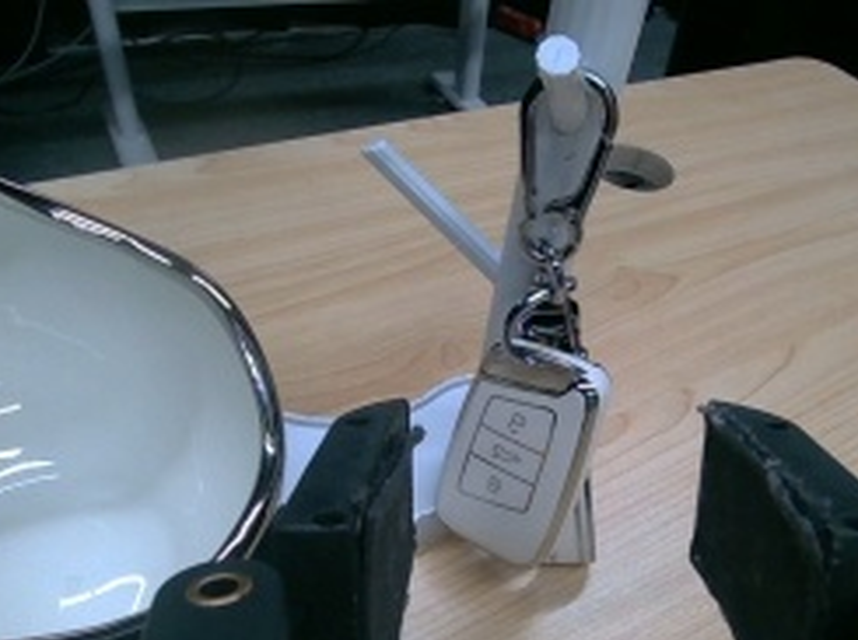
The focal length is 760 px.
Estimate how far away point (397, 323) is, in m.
0.319
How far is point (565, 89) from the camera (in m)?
0.139
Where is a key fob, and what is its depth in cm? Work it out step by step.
Position in the image: (537, 396)
Opposite edges: (455, 429), (581, 471)
Apparent span = √((581 − 455)² + (471 − 429)²) = 133 px
True span ≈ 3.8 cm
Distance from the camera = focal length × true span / apparent span = 760 × 3.8 / 133 = 21.7 cm
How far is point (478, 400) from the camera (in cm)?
20.9
